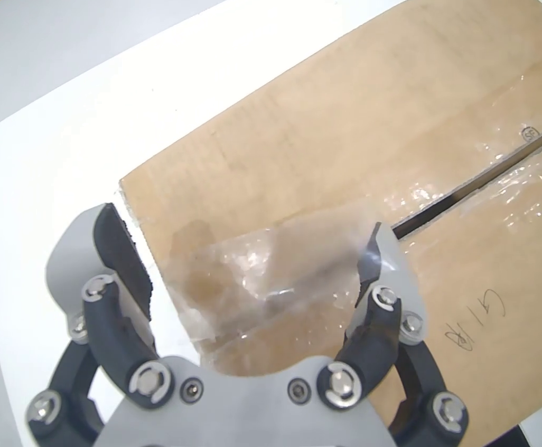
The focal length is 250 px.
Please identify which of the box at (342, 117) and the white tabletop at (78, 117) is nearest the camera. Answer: The box.
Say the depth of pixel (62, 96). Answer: 36.7 cm.
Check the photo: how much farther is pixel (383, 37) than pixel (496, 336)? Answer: 2.4 cm.
